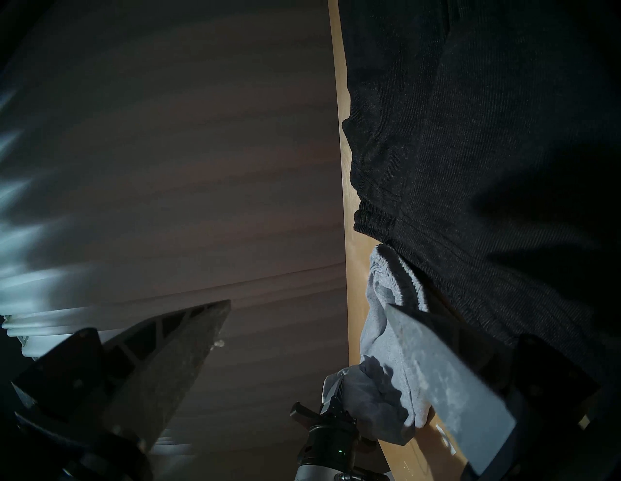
Checking point (251, 329) against point (108, 245), the farther from the camera turns out to be point (251, 329).
Measured from the camera, point (456, 198) is 148mm away.
As far as I can tell, point (359, 240) is 417mm from the camera.
The distance from the camera to point (427, 195) comes out to 161mm.
